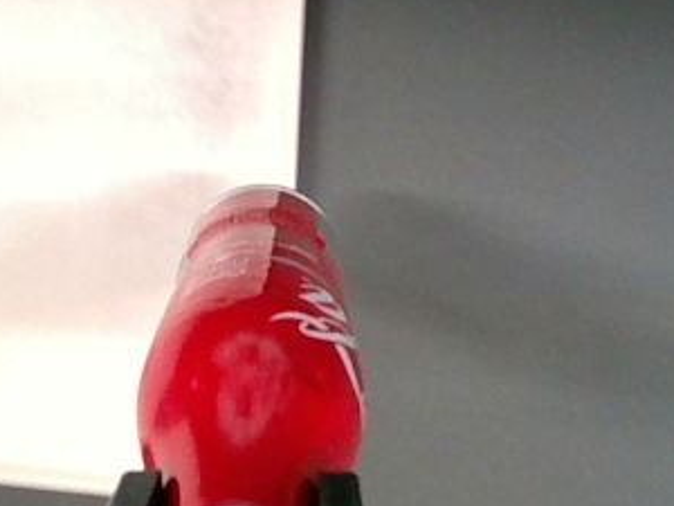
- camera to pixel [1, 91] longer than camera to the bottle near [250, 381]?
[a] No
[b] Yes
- b
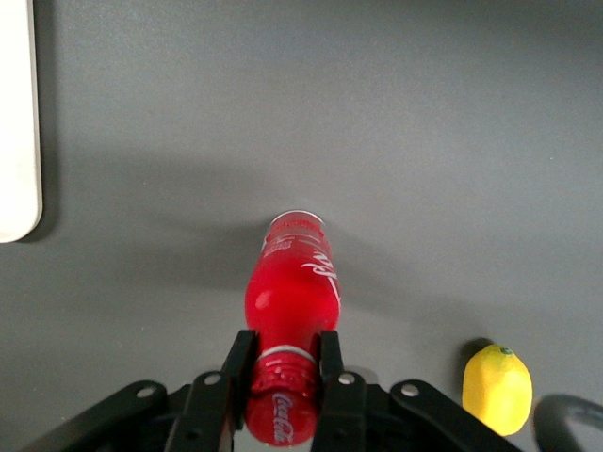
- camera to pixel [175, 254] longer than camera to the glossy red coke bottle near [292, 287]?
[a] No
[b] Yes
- b
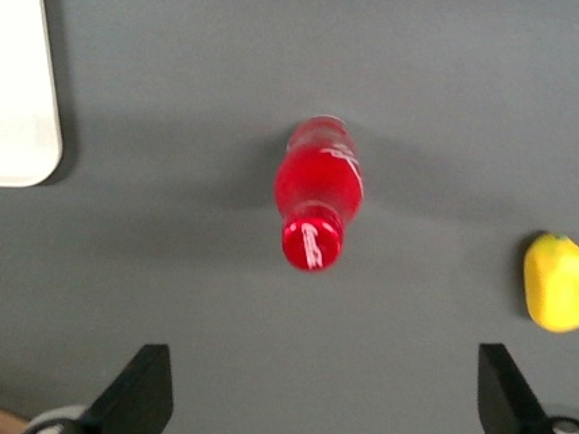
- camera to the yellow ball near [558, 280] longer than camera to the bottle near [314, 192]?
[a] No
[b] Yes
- b
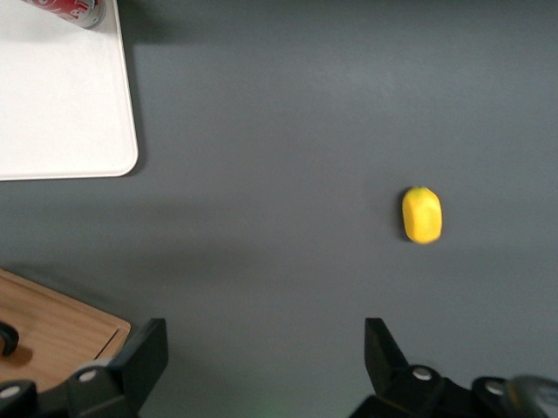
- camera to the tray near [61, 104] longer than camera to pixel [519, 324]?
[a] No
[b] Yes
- a
